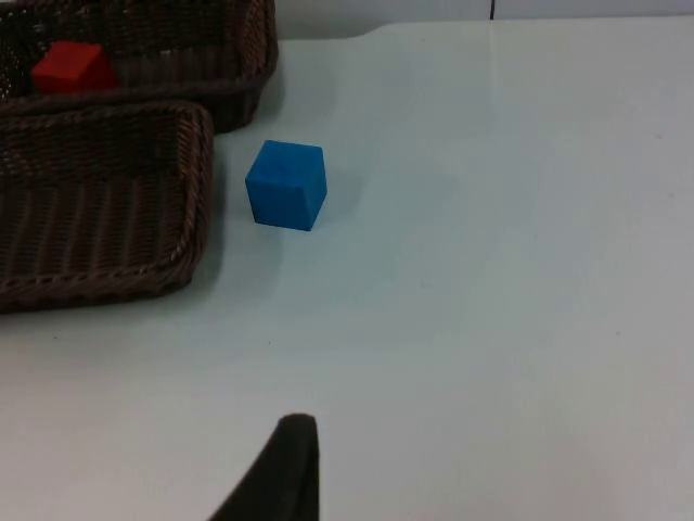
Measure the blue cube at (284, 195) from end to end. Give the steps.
Real size ≈ 6.8 cm
Edge pixels: (281, 227), (291, 142)
Size in the image = sqrt((291 - 281)^2 + (227 - 142)^2) = 86 px
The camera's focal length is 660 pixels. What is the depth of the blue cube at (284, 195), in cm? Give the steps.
Depth = focal length * real size / size in the image = 660 * 6.8 / 86 = 52.2 cm
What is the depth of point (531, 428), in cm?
41.5
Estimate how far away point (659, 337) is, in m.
0.451
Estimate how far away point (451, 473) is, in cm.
39.9
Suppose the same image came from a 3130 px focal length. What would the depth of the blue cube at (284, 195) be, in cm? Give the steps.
Depth = focal length * real size / size in the image = 3130 * 6.8 / 86 = 247.5 cm
